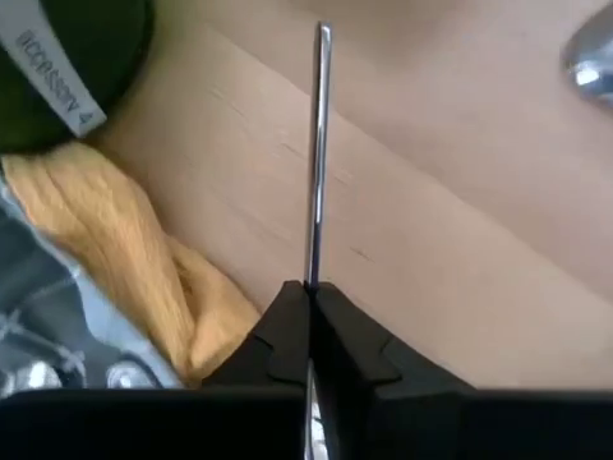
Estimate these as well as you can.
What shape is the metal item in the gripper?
long, thin and straight

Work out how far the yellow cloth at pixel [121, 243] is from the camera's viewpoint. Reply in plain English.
Relative to the camera, the yellow cloth at pixel [121, 243] sits at a depth of 13.9 cm.

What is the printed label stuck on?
a dark green object

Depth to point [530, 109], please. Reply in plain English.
From where the picture was taken, point [530, 109] is about 13.4 cm away.

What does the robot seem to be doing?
It seems to be picking up or holding a thin metal utensil over a wooden surface.

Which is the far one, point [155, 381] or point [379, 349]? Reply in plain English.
As for point [155, 381] and point [379, 349], the farther away is point [155, 381].

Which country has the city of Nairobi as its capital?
Nairobi is the capital of Kenya.

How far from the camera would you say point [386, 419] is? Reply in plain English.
Point [386, 419] has a depth from the camera of 5.8 cm.

